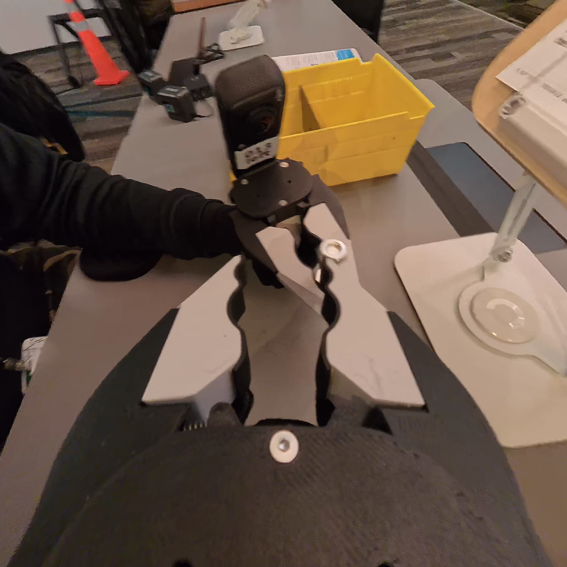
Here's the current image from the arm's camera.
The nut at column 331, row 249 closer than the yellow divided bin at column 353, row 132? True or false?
True.
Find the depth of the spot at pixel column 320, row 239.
19.4 centimeters.
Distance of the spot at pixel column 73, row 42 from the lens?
325.0 centimeters.
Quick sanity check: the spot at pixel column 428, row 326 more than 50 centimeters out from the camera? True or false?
False.
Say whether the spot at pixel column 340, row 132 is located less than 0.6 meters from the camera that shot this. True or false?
True.
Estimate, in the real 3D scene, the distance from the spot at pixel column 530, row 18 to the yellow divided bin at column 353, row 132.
389.2 centimeters.
